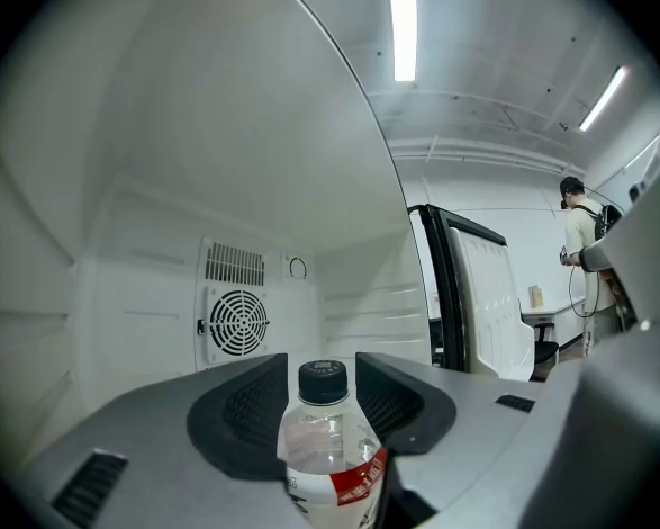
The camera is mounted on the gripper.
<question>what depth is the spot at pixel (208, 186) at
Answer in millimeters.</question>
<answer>144</answer>
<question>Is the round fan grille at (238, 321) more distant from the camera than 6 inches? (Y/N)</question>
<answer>Y</answer>
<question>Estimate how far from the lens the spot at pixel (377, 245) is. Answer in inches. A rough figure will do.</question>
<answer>12</answer>
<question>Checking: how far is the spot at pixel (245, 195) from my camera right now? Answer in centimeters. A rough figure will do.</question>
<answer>17</answer>
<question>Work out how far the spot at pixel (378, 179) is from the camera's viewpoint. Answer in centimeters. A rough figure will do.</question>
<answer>18</answer>
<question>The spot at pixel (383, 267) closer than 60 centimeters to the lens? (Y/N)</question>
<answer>Y</answer>
